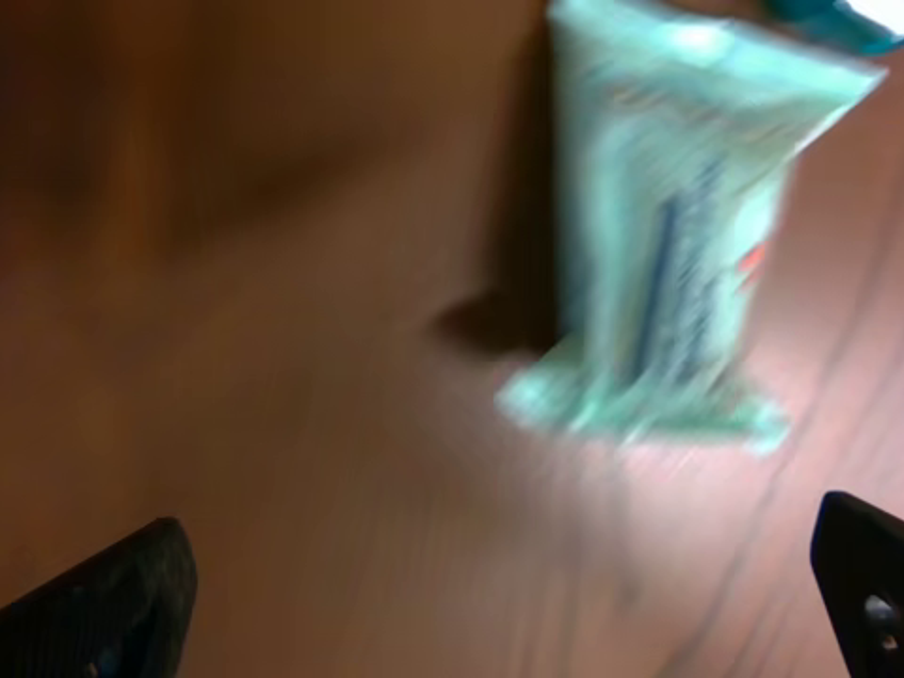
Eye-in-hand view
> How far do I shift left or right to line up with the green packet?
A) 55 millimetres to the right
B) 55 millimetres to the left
A)
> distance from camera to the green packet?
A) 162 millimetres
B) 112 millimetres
A)
